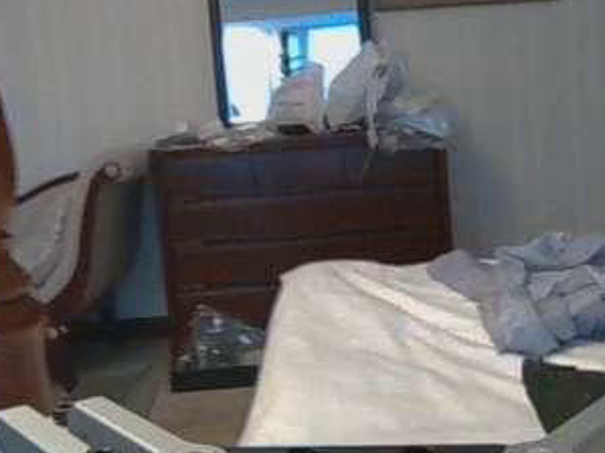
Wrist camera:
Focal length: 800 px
For point <431, 375> and point <361, 189>, which is farther from the camera?
Point <361, 189> is more distant.
Estimate the camera's range to point <415, 51>.
I'd estimate 3.56 m.
Please report the distance between the lens and point <431, 17>.
I'd estimate 3.54 m.
Determine whether point <464, 187> is located at a distance greater than 2 m from the camera. Answer yes or no.
Yes
Compute the depth of point <527, 152> in camera coordinates.
Somewhere near 3.61 m.
what depth is point <535, 176> at
Looks like 3.62 m.
